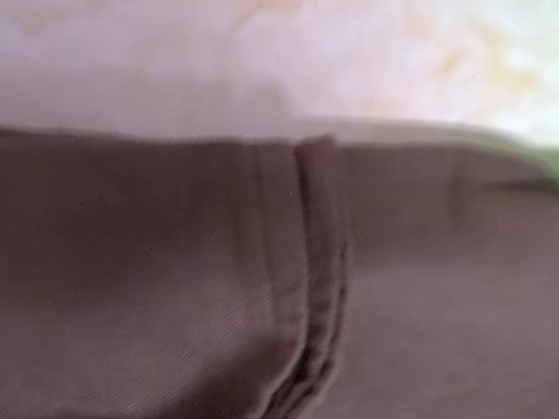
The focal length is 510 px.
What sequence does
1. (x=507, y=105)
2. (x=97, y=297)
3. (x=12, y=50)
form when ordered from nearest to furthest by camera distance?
1. (x=97, y=297)
2. (x=12, y=50)
3. (x=507, y=105)

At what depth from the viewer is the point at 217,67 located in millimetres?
222

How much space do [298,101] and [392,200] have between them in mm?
59

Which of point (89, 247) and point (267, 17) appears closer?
point (89, 247)

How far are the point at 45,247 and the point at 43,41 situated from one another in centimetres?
7.3

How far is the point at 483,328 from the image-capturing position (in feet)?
0.66

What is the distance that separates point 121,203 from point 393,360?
11.2 centimetres

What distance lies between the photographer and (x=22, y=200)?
0.19 metres

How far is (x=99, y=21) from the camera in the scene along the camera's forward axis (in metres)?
0.22

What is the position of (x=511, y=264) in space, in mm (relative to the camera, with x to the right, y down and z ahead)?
(98, 21, 198)

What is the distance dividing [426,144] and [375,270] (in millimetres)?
56

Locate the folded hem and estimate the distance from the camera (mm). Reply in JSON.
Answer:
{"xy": [307, 300], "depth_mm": 188}

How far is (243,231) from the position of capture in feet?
0.62

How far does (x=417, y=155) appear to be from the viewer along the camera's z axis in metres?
0.21

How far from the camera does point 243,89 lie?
22.2 cm

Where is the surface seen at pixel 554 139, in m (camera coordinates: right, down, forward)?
(0.141, -0.035, 0.240)

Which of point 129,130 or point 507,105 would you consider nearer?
point 129,130

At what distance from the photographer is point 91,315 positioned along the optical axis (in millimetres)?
189
